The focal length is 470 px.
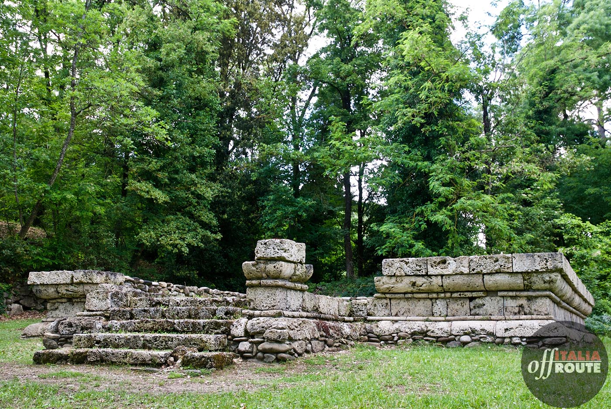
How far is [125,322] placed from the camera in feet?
26.0

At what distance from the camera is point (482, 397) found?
4.68 metres

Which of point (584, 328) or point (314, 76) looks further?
point (314, 76)

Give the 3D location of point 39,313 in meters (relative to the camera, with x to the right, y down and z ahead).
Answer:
(-8.77, 3.60, 15.67)

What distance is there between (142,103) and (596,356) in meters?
15.2

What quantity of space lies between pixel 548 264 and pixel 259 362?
505cm

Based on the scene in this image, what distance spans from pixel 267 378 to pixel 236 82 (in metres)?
20.1

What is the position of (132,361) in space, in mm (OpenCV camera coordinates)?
(-2380, 2160, 6543)

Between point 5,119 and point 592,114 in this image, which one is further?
point 592,114

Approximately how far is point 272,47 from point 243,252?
36.1 ft

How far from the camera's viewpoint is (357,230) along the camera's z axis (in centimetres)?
2425

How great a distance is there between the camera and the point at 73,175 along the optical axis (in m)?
17.0

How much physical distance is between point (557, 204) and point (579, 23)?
34.9 ft

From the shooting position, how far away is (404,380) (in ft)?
18.4

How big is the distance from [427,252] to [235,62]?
51.5ft

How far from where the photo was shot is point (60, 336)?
835 cm

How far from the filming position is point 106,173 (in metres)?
19.4

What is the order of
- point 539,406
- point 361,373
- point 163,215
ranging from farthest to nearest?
point 163,215, point 361,373, point 539,406

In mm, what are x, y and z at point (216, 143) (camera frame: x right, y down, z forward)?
(-3968, -2730, 21203)

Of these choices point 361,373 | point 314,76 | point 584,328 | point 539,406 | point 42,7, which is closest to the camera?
point 539,406

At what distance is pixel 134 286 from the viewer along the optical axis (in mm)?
10828

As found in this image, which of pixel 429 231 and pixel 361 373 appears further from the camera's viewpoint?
pixel 429 231

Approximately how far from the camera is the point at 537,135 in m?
22.5
